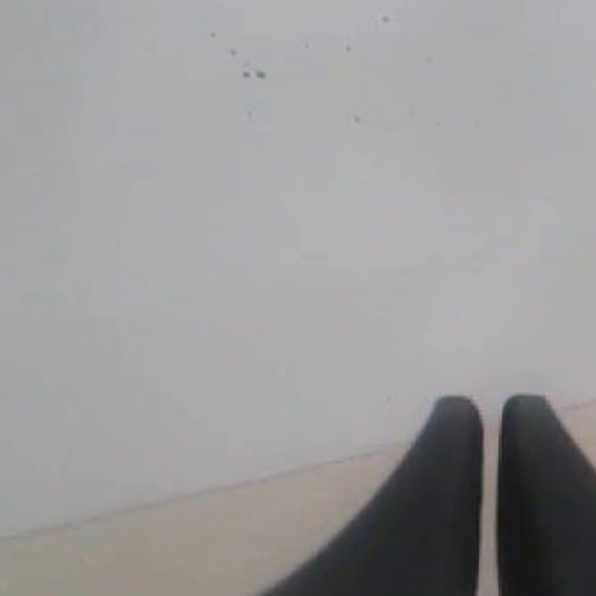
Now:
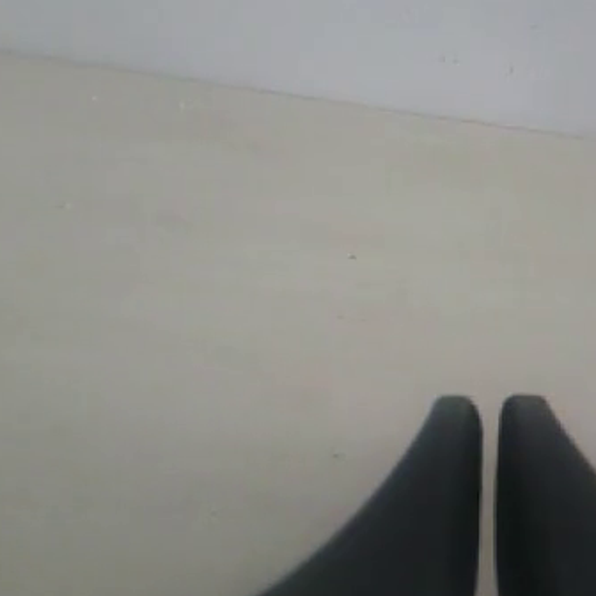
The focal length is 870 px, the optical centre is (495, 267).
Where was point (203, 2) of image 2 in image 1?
[80, 451]
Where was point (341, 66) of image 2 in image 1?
[225, 455]
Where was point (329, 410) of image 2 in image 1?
out of view
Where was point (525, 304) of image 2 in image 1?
out of view
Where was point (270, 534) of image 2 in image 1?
out of view
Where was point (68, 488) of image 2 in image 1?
out of view
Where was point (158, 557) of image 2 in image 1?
out of view
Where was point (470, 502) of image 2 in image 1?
on the gripper
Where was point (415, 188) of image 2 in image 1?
hidden
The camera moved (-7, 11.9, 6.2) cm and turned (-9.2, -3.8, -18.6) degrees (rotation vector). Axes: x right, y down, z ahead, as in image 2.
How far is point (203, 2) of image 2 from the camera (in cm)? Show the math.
In image 1: (80, 451)
Lens distortion: small
With the camera's turn undone = (80, 451) rotated by (9.2, 3.8, 18.6) degrees = (138, 181)
Disparity in y = 181 − 2 = 179 px
Pixels from centre = 181 − 267 = -86 px
Depth = (focal length × move down − pixels from centre × move ahead) ÷ disparity = (870 × 11.9 − (-86) × 6.2) ÷ 179 = (10353 − (-533.2)) ÷ 179 = 10886.2 ÷ 179 = 60.8 cm
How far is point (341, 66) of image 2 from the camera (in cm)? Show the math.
In image 1: (225, 455)
Lens distortion: small
With the camera's turn undone = (225, 455) rotated by (9.2, 3.8, 18.6) degrees = (267, 230)
Disparity in y = 230 − 66 = 164 px
Pixels from centre = 230 − 267 = -37 px
Depth = (focal length × move down − pixels from centre × move ahead) ÷ disparity = (870 × 11.9 − (-37) × 6.2) ÷ 164 = (10353 − (-229.4)) ÷ 164 = 10582.4 ÷ 164 = 64.5 cm
